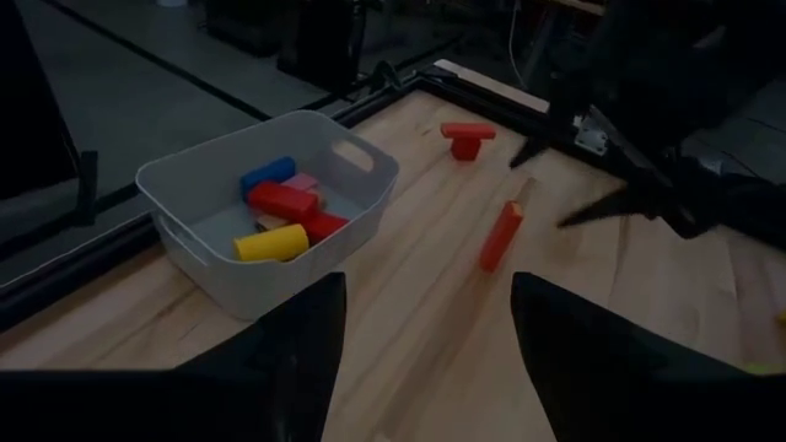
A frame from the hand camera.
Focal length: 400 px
To grasp the red block at (287, 203), the jaws have to slide left.
